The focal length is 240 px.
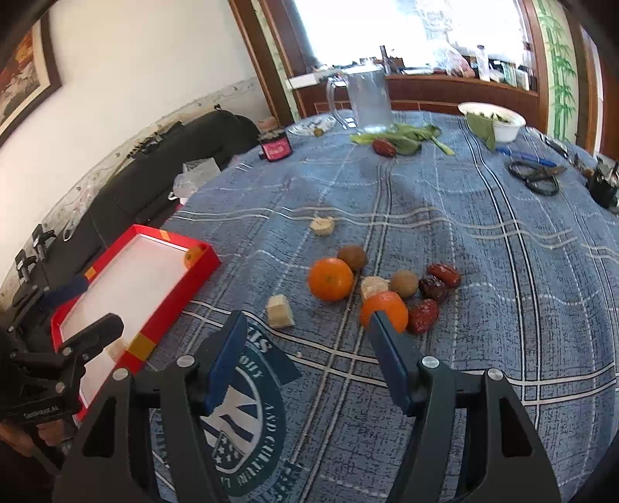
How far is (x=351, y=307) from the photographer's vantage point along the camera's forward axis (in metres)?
0.181

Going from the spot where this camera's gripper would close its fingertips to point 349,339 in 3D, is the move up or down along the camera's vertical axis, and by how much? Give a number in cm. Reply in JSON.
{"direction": "down", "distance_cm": 2.4}

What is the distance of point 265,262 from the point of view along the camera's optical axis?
0.231m

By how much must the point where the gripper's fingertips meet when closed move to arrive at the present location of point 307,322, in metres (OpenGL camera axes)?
(0.000, -0.016, -0.053)

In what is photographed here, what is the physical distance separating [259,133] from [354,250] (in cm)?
137.5

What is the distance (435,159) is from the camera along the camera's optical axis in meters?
0.306

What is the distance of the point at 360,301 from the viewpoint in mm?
183

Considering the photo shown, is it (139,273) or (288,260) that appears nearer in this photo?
(288,260)

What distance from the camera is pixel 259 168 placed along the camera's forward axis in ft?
1.471

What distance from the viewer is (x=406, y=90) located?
0.708m

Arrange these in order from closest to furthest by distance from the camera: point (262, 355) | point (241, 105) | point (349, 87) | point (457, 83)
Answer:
point (262, 355) → point (349, 87) → point (457, 83) → point (241, 105)

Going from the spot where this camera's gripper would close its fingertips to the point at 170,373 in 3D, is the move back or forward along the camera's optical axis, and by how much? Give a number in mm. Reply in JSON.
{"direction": "back", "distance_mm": 65}

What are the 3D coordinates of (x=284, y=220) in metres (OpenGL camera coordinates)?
(-0.026, 0.043, -0.285)

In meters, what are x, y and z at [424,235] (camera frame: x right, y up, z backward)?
(0.113, 0.019, -0.207)

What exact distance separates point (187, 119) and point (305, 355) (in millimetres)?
1513

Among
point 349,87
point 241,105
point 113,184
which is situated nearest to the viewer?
point 349,87

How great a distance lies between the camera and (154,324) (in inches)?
7.64

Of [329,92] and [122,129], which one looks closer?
[329,92]

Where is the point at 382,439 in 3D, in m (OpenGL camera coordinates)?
(0.045, -0.109, -0.104)

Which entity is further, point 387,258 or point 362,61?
point 362,61

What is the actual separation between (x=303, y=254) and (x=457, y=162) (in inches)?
10.84

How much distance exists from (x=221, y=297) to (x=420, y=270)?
188mm

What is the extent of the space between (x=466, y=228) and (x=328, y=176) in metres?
0.208

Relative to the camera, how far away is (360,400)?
12.8 cm

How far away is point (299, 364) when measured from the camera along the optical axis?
0.159 metres

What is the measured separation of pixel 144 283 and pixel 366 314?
0.289 metres

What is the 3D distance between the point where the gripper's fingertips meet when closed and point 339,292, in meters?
0.051
